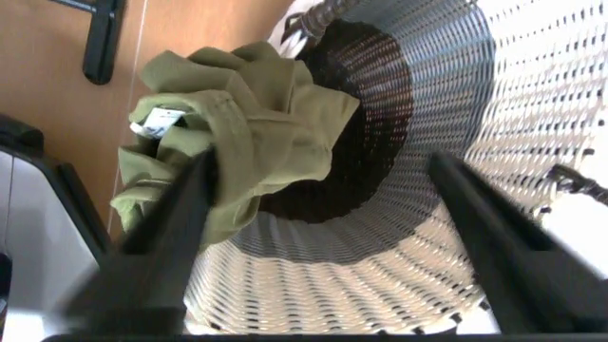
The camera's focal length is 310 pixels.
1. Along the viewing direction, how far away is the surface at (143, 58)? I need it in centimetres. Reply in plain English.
Along the camera's viewing axis, the surface at (143, 58) is 55 cm out.
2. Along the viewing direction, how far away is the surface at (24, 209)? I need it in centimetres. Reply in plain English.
Along the camera's viewing axis, the surface at (24, 209) is 32 cm out.
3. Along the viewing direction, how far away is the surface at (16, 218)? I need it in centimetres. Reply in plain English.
Along the camera's viewing axis, the surface at (16, 218) is 32 cm out.
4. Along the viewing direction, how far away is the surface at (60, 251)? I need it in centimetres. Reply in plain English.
Along the camera's viewing axis, the surface at (60, 251) is 34 cm out.
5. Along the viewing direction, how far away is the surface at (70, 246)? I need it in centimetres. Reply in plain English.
Along the camera's viewing axis, the surface at (70, 246) is 34 cm out.
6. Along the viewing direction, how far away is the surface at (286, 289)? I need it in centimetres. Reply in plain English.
Along the camera's viewing axis, the surface at (286, 289) is 32 cm out.
